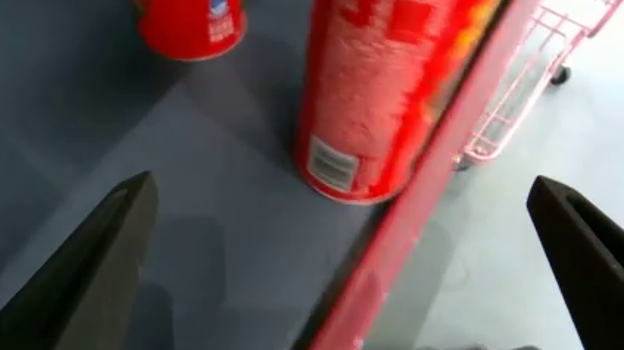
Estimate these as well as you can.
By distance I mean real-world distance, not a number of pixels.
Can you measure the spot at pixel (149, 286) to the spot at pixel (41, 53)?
16.5 centimetres.
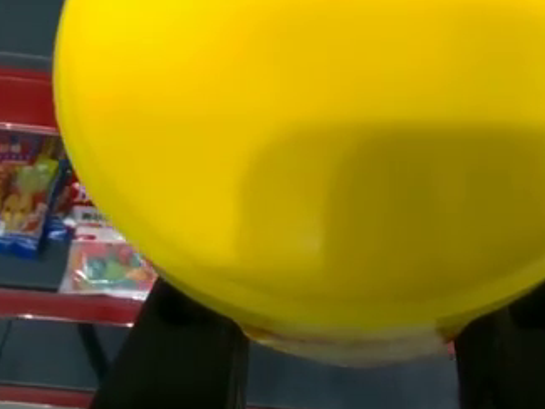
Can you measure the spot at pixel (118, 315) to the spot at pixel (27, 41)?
45.0 centimetres.
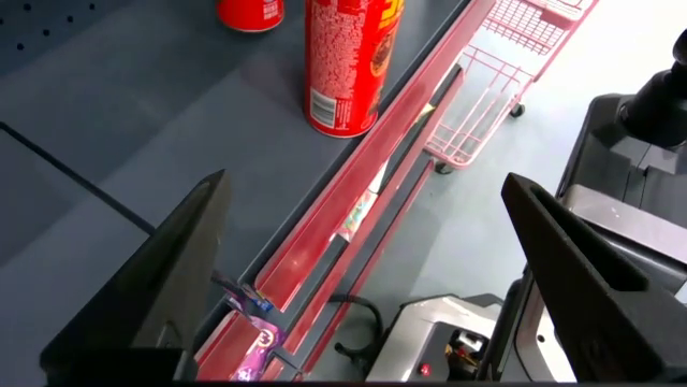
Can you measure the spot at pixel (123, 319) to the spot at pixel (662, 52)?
264.2 centimetres.
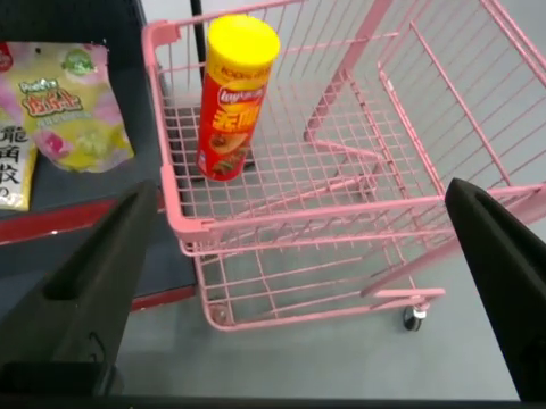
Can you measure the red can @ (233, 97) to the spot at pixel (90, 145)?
31.2 centimetres.
